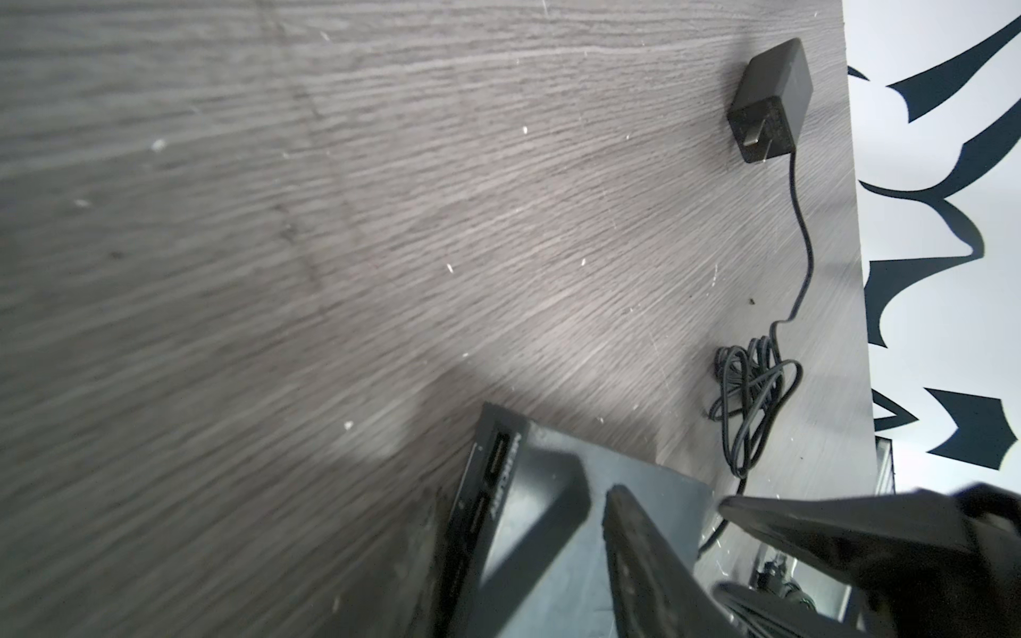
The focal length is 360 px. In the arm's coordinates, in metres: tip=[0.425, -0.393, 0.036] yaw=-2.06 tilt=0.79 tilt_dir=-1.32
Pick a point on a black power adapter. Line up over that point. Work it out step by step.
Black power adapter: pixel (771, 102)
Spot straight below the gripper: (519, 510)
Gap right in the picture ≈ 0.155 m
Gap up in the picture ≈ 0.151 m
Picture right, in the arm's axes = (cos(yaw), sin(yaw)) = (cos(-2.06), sin(-2.06)) = (-0.470, -0.883)
Picture up, in the arm's axes = (-sin(yaw), cos(yaw)) = (0.883, -0.470)
Move = gap right × picture right + gap up × picture up = 0.155 × (-0.470, -0.883) + 0.151 × (0.883, -0.470) = (0.060, -0.208) m
New position = tip + move = (0.425, -0.393) + (0.060, -0.208) = (0.485, -0.601) m
Length of the move = √(0.060² + (-0.208)²) = 0.216 m
Lined up before the move (within 0.02 m)? 0.216 ≥ 0.02, so no
